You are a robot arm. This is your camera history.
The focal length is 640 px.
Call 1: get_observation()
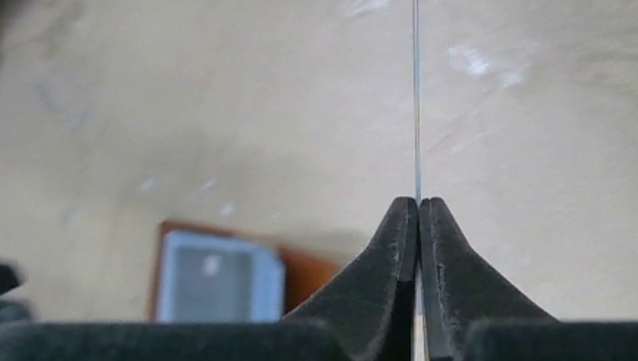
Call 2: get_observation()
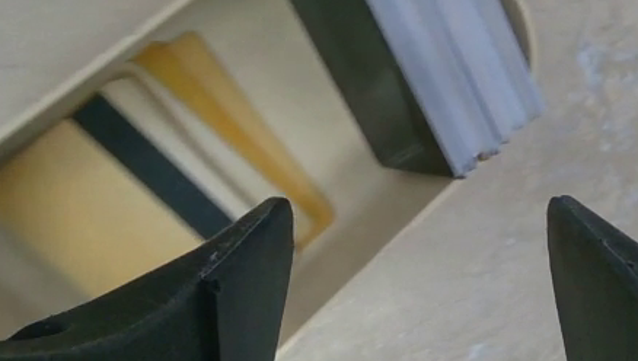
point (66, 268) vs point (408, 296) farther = point (408, 296)
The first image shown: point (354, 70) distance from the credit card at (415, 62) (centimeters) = 3.9
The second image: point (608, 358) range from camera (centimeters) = 9.7
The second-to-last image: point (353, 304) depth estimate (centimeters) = 8.5
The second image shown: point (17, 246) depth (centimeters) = 21.9
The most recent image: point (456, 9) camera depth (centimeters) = 17.8
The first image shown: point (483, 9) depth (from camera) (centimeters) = 32.0
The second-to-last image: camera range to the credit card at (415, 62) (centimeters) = 34.2
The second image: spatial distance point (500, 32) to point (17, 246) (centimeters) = 16.6
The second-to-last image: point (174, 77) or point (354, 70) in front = point (354, 70)
